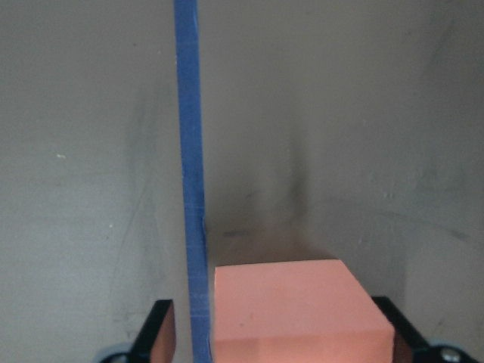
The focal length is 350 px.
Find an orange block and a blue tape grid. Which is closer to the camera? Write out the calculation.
Orange block: at (301, 311), depth ≈ 12.7 cm
Blue tape grid: at (192, 126), depth ≈ 16.2 cm
Depths: 12.7 < 16.2
Closer: orange block
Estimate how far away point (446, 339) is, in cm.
18.6
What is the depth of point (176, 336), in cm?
12.0
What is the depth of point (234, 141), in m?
0.164
